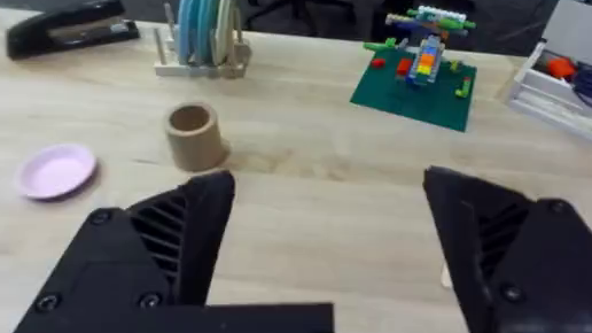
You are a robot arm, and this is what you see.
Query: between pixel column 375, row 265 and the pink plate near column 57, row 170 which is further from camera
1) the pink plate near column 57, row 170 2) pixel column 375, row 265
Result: 1)
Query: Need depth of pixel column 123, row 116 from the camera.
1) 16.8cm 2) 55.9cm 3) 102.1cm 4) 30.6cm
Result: 2)
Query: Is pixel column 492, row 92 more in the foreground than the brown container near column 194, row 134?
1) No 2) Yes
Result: 1)
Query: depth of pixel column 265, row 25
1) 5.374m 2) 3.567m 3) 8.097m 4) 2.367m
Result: 4)
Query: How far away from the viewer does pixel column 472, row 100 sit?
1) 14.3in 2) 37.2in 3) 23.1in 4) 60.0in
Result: 3)
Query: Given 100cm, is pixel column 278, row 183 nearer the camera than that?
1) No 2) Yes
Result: 2)
